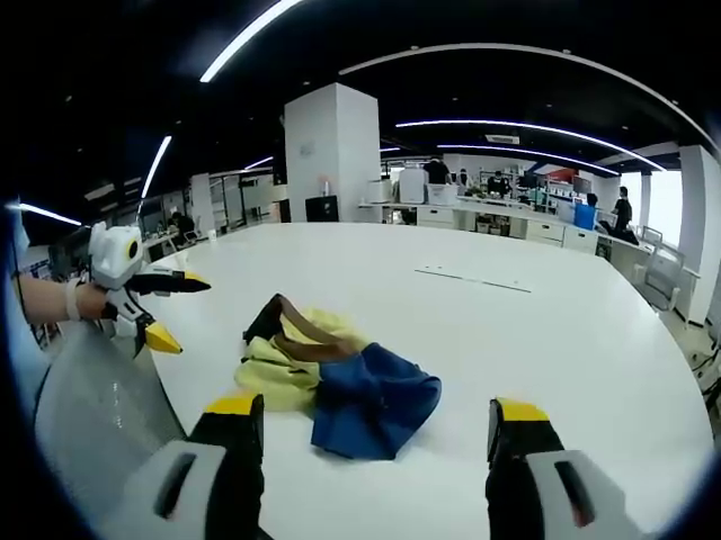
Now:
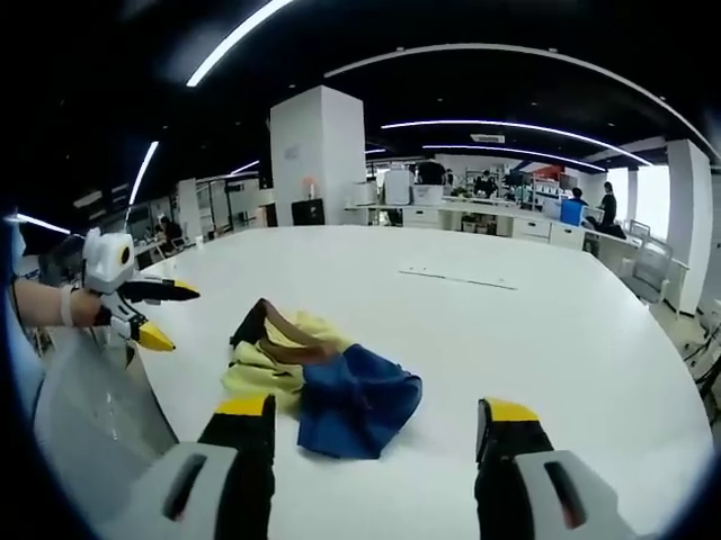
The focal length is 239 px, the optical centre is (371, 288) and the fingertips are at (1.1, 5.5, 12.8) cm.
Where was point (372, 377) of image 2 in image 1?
[390, 376]
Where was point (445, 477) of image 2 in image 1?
[459, 480]
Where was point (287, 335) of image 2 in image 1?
[304, 332]
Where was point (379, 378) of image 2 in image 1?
[397, 378]
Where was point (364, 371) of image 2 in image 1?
[382, 370]
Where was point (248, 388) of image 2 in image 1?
[261, 384]
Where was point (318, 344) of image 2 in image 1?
[335, 342]
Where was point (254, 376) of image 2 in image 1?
[268, 372]
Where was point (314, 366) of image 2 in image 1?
[331, 364]
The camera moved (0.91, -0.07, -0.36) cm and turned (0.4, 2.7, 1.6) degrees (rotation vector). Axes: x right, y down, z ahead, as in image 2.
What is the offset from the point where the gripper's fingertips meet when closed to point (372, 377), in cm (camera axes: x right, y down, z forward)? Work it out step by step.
Same point in image 1: (390, 376)
Lens distortion: small
Corrected for the turn = (390, 376) rotated by (-0.4, -2.7, -1.6) degrees = (381, 377)
Parallax in x = 381 - 372 = 9 px, too small to triangulate
Depth by eye: about 20.6 cm
Right of the camera: about 0.0 cm
Down from the camera: about 8.1 cm
From the fingertips = (right, down, depth) - fingertips = (0.0, 8.1, 20.6) - (1.1, 5.5, 12.8) = (-1.1, 2.6, 7.8) cm
If I closed now, would that point be between the fingertips? no
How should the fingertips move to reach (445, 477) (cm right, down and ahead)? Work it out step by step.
Same point in image 1: (459, 480)
Lens distortion: too large to triangulate
Depth by eye: about 14.7 cm
Right of the camera: about 6.2 cm
Down from the camera: about 16.0 cm
From the fingertips = (right, down, depth) - fingertips = (6.2, 16.0, 14.7) - (1.1, 5.5, 12.8) = (5.1, 10.5, 1.9) cm
If I closed now, would that point be between the fingertips? no
